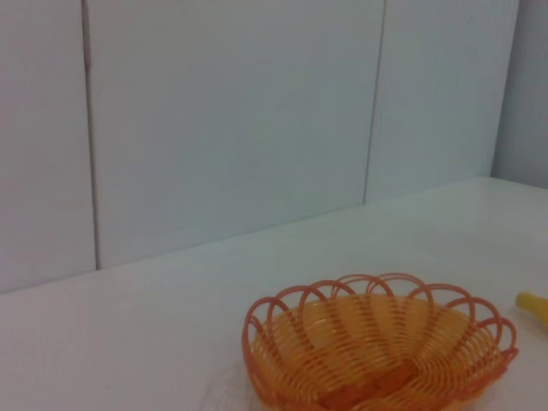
* **the spot at (396,255) behind the spot at (210,382) (depth):** 22.4 cm
* **the spot at (247,82) behind the spot at (52,176) (depth):** 10.5 cm
* **distance from camera to the spot at (112,243):** 49.8 cm
* **the spot at (141,124) → the spot at (210,382) length:** 25.1 cm
